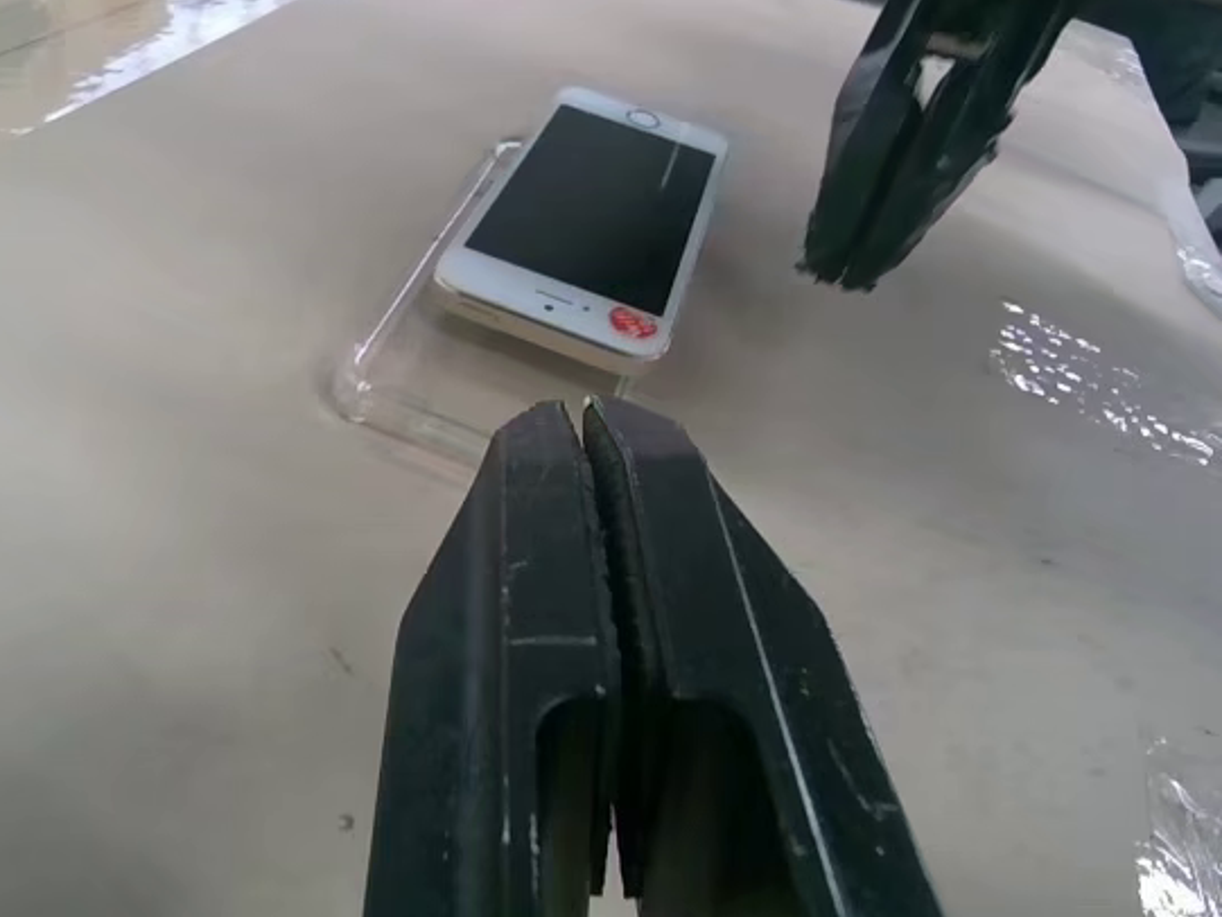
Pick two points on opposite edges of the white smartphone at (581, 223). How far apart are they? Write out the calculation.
Actual size ~ 5.7 cm
Opposite edges: (489, 191), (693, 262)
Apparent size = sqrt((693 - 489)**2 + (262 - 191)**2) = 216 px
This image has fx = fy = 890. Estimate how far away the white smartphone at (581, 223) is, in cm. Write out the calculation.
Distance from the camera = focal length * actual size / apparent size = 890 * 5.7 / 216 = 23.5 cm
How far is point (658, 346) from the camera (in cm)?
20.3
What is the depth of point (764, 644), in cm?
6.2
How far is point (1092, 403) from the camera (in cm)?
24.9
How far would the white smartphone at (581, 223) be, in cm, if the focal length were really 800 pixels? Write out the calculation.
Distance from the camera = focal length * actual size / apparent size = 800 * 5.7 / 216 = 21.1 cm
